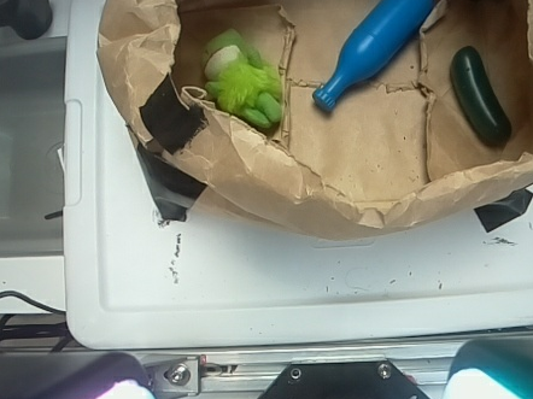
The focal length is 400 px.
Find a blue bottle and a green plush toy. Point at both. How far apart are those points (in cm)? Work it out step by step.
Blue bottle: at (385, 31), depth ≈ 27.1 cm
Green plush toy: at (242, 83), depth ≈ 26.2 cm
Difference in the image plane ≈ 10.6 cm
Depth difference = 27.1 − 26.2 = 0.9 cm
Straight-line distance = √(difference in the image plane² + depth difference²) = √(10.6² + 0.9²) = 10.6 cm
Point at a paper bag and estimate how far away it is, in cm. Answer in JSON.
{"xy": [387, 164], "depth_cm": 29.0}
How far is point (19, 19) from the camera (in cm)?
29.9
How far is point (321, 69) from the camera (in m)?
0.296
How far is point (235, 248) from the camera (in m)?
0.286
